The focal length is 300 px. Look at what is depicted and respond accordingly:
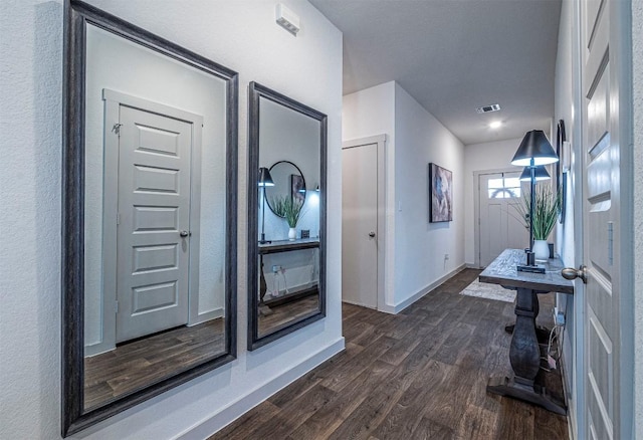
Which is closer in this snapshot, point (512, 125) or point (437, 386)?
point (437, 386)

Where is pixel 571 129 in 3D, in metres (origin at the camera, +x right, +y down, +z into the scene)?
(1.34, -0.49, 1.60)

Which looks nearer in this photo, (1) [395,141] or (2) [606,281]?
(2) [606,281]

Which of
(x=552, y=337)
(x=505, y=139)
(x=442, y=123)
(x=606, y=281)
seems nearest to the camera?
(x=606, y=281)

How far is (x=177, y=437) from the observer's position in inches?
53.6

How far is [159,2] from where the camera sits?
1303mm

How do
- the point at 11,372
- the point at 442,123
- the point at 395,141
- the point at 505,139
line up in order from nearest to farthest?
the point at 11,372 → the point at 395,141 → the point at 442,123 → the point at 505,139

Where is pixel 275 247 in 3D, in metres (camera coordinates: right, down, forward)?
(-0.29, 0.18, 1.90)

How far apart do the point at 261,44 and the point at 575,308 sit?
2.16 metres

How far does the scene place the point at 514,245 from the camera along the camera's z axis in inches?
226

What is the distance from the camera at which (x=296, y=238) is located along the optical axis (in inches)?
81.3

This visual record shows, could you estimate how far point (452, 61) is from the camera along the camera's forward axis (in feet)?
9.66

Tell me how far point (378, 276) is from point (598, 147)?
280 centimetres

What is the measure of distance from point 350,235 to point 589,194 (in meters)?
2.79

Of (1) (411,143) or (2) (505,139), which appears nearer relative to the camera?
(1) (411,143)

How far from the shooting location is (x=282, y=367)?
6.33ft

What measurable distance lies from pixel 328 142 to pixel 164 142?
127cm

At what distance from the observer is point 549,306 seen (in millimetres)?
3701

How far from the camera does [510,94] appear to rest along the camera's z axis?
372cm

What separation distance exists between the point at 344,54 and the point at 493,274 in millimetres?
2317

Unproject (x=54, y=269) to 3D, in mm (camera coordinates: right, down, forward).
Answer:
(-914, 170, 1023)

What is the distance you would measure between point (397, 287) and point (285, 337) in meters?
1.85

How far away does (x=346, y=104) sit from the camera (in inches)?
148
